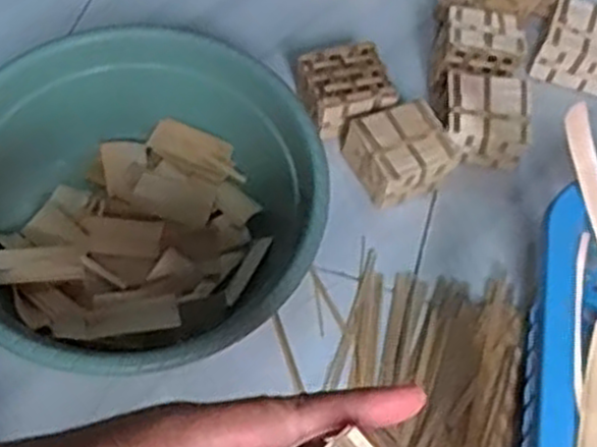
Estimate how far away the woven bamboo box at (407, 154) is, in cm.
69.5
